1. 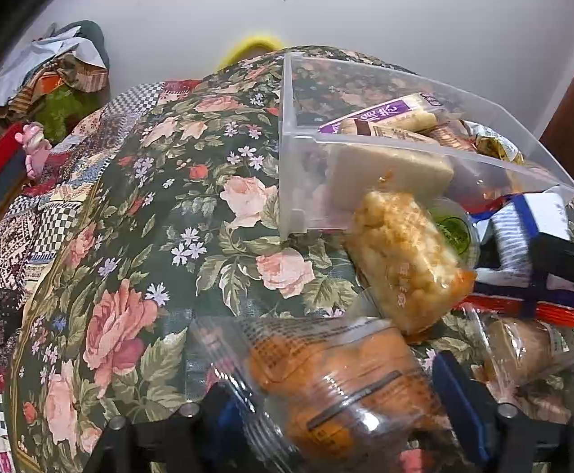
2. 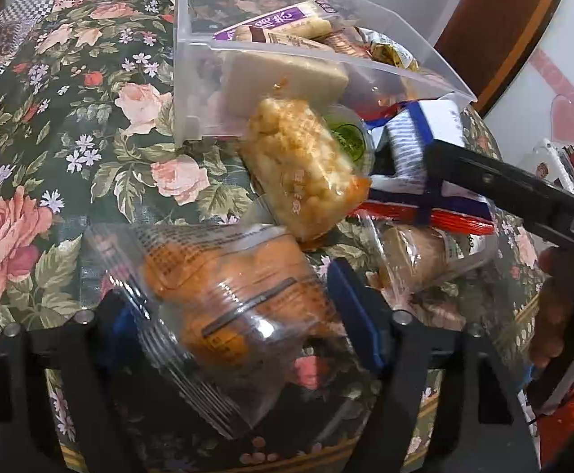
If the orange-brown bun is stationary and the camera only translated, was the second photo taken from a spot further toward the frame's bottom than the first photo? yes
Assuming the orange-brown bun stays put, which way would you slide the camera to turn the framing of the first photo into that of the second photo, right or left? right
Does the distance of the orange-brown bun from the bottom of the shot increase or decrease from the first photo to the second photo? increase
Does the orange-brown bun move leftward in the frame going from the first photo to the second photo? yes
